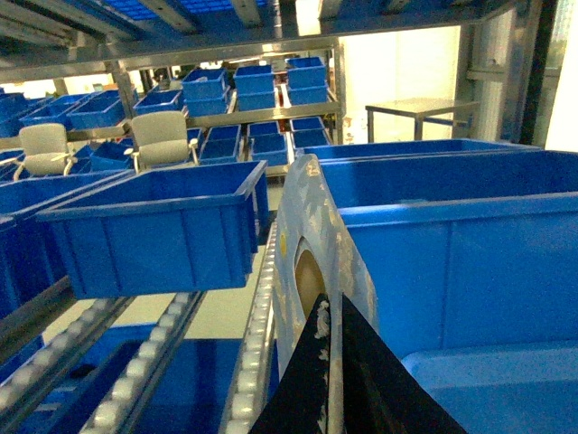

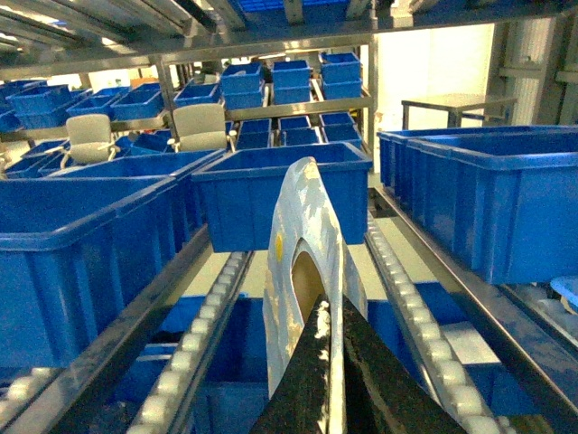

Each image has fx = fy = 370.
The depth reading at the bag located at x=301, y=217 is 13 centimetres.
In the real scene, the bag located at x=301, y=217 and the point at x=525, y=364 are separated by 34 centimetres, point to point.
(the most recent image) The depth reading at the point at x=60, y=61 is 102 centimetres.
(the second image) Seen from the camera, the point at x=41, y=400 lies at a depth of 35 centimetres.
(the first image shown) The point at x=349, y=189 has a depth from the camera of 67 centimetres.
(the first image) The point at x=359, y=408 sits 7 centimetres from the camera.
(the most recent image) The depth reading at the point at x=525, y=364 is 35 centimetres.
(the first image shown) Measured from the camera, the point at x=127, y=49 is 86 centimetres away.
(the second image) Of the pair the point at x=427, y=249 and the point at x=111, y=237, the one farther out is the point at x=427, y=249.
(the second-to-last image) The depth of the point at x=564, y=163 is 62 centimetres.
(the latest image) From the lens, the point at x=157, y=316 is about 52 centimetres away.
